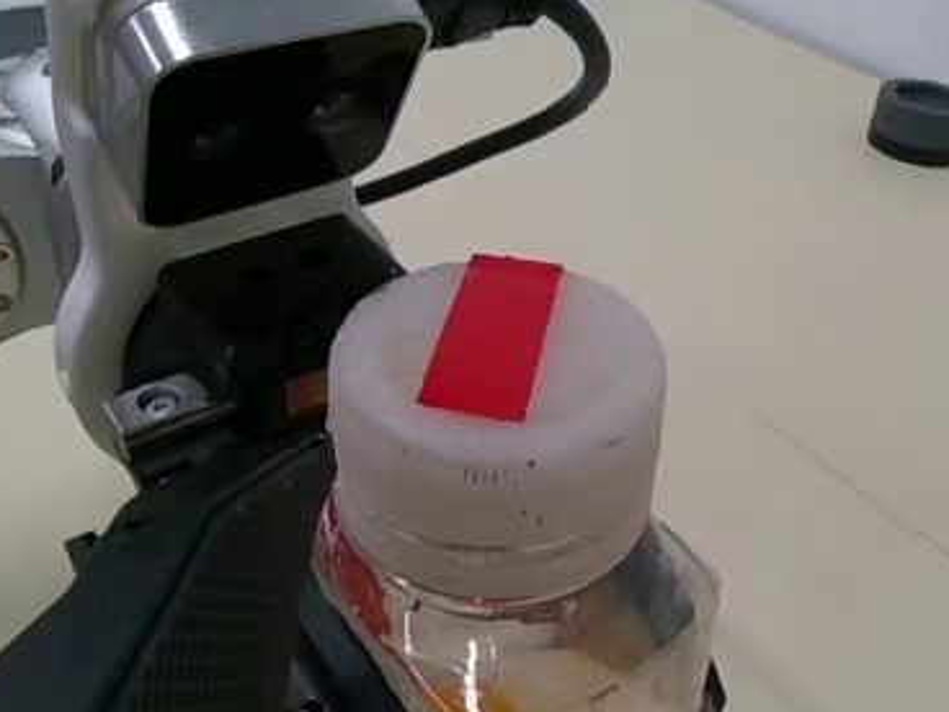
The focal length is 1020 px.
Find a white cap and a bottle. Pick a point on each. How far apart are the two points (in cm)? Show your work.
White cap: pixel (465, 506), depth: about 11.6 cm
Bottle: pixel (493, 553), depth: about 12.0 cm
Offset across the image: about 0.7 cm
Depth offset = 12.0 - 11.6 = 0.4 cm
Distance = sqrt(offset across the image^2 + depth offset^2) = sqrt(0.7^2 + 0.4^2) = 0.8 cm
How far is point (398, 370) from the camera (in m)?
0.12
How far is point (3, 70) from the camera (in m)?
0.22
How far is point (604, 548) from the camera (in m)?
0.13
